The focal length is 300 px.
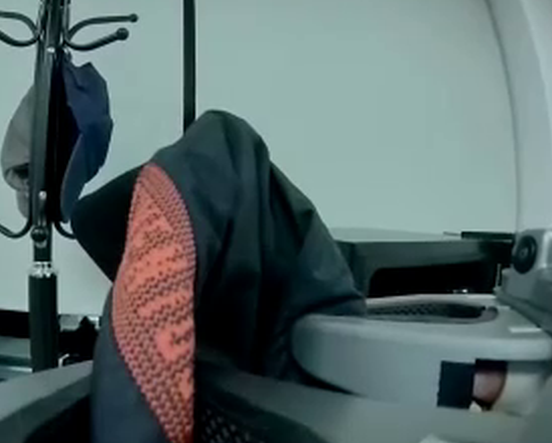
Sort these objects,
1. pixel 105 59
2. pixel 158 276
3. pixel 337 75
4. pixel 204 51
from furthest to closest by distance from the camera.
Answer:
pixel 337 75
pixel 204 51
pixel 105 59
pixel 158 276

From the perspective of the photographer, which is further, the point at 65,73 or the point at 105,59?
the point at 105,59

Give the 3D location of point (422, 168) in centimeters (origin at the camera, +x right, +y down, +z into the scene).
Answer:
(57.7, -19.8, 124.8)

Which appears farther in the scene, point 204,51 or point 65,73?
point 204,51

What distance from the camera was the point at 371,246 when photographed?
15.78 inches

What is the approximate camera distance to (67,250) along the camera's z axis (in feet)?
2.30

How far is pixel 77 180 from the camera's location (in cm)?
37.0

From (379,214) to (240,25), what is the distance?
79.2 centimetres

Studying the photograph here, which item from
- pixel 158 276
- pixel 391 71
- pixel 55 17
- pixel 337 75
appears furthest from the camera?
pixel 391 71

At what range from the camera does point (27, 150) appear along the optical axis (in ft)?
1.26

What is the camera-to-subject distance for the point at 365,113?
1.12 metres

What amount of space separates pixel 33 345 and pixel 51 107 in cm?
40.8

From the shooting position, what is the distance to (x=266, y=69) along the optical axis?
3.101ft

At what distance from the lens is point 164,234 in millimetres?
88

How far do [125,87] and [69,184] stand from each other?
0.54 metres

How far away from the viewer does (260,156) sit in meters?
0.13

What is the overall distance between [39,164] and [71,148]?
0.193ft

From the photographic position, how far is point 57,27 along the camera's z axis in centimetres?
35.0

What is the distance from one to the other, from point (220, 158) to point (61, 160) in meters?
0.41

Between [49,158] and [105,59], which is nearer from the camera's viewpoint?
[49,158]

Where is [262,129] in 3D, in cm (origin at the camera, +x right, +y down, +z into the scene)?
(-3.1, -28.1, 94.4)

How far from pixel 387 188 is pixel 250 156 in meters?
1.12

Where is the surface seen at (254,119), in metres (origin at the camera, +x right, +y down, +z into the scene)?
(-0.053, -0.311, 0.931)
